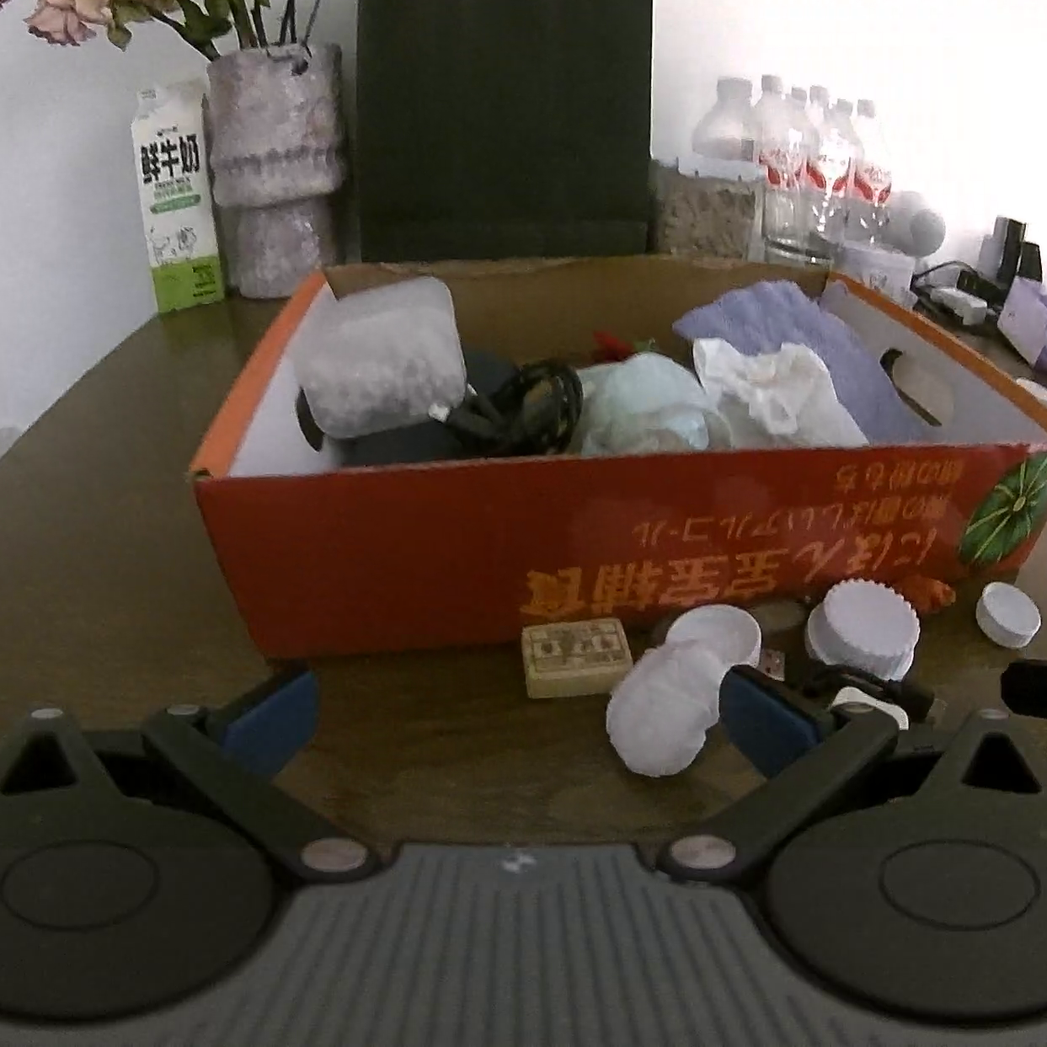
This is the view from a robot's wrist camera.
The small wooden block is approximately 0.02 m in width.
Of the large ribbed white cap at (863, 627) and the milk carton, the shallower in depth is the large ribbed white cap.
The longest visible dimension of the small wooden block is 0.03 m.
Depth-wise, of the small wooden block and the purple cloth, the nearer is the small wooden block.
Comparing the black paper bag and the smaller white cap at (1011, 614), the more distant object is the black paper bag.
